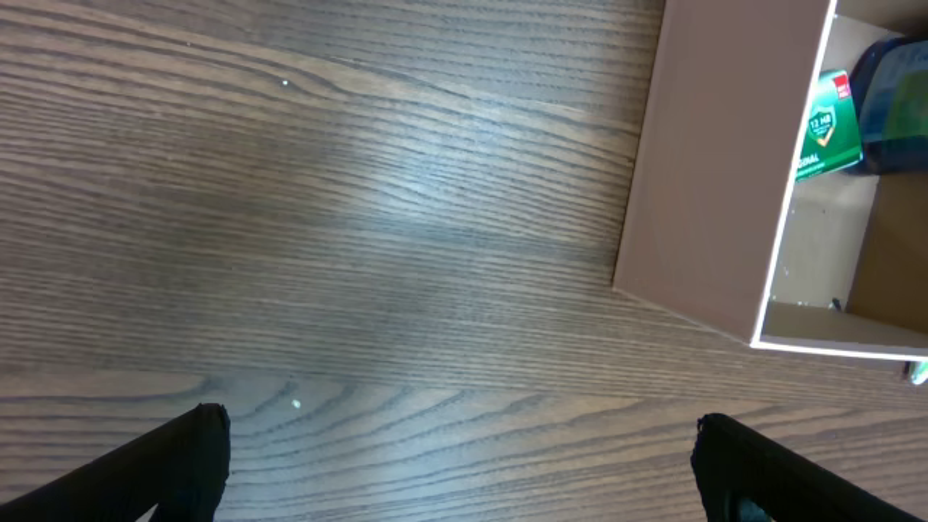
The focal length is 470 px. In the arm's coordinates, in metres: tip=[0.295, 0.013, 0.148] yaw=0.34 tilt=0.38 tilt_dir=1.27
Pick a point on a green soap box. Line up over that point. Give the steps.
Green soap box: at (833, 151)
Spot straight below the gripper: (392, 282)
Offset right in the image ≈ 0.246 m
Offset up in the image ≈ 0.072 m
Image right, in the arm's axes = (cos(yaw), sin(yaw)) = (cos(0.34), sin(0.34)) = (0.943, 0.333)
Image up, in the arm's axes = (-sin(yaw), cos(yaw)) = (-0.333, 0.943)
Move = offset right × image right + offset up × image up = 0.246 × (0.943, 0.333) + 0.072 × (-0.333, 0.943) = (0.208, 0.150) m
Target = tip + move = (0.295, 0.013) + (0.208, 0.150) = (0.503, 0.163) m
Length of the move = √(0.208² + 0.150²) = 0.256 m
Lined up to begin with (within 0.02 m)? 0.256 ≥ 0.02, so no
